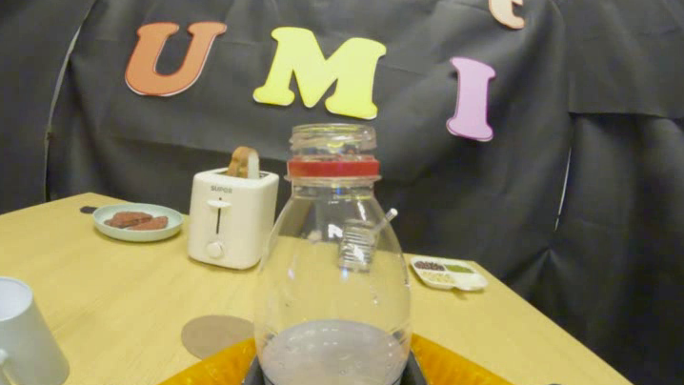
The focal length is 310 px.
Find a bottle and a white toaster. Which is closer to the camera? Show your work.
Bottle: at (334, 331), depth ≈ 9.3 cm
White toaster: at (232, 209), depth ≈ 43.9 cm
Comparison: 9.3 < 43.9
Closer to the camera: bottle
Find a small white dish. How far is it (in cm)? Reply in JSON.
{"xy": [130, 235], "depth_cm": 46.0}
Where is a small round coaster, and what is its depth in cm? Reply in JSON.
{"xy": [211, 333], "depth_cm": 27.7}
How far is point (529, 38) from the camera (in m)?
0.79
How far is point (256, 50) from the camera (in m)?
0.75
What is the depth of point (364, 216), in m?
0.10
